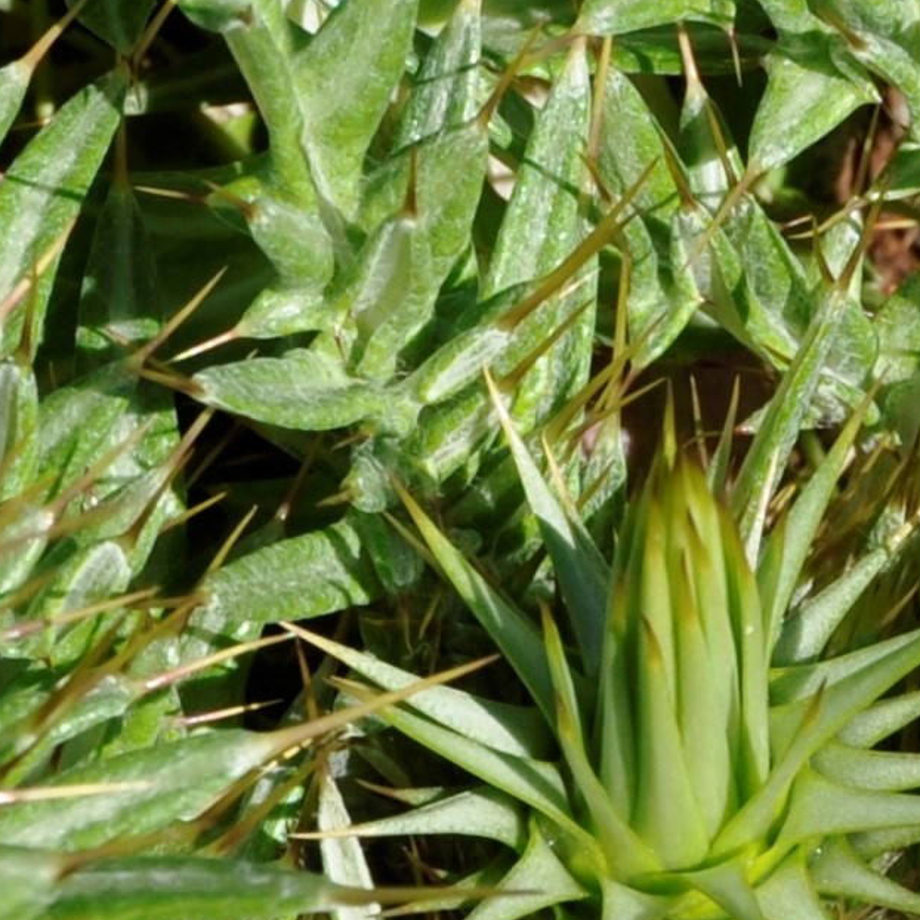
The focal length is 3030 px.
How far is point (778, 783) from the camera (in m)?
0.280
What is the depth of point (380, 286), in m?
0.305
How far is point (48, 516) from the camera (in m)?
0.283
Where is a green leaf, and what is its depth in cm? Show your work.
Pixel: (173, 897)
Edge pixels: (39, 916), (330, 886)
Size in the image = √((330 - 39)² + (916 - 886)²) = 293 px
Real size ≈ 2.5 cm
Distance = focal length · real size / size in the image = 3030 · 2.5 / 293 = 25.9 cm
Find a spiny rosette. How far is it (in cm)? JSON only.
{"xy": [687, 759], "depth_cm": 28.1}
